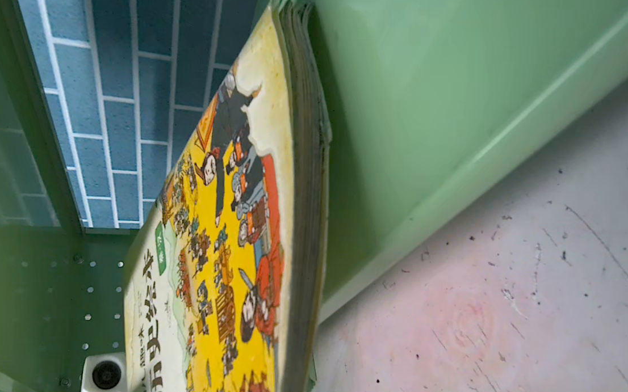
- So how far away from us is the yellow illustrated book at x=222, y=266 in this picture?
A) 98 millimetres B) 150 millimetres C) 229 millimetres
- B)
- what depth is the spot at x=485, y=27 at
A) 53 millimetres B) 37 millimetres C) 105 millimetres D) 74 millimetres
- D)
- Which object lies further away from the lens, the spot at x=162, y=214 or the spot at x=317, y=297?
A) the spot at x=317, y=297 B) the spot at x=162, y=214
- B)
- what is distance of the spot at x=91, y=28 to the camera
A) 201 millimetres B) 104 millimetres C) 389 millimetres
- C)
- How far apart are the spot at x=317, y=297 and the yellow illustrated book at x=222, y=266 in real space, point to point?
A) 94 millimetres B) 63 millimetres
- B)
